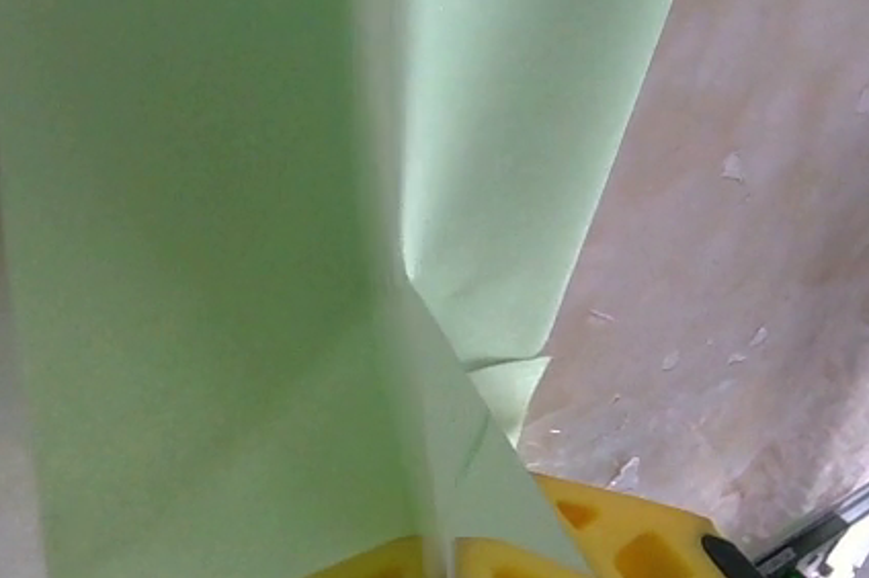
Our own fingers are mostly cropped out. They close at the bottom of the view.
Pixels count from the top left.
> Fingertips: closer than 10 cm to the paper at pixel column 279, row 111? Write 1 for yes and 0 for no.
1
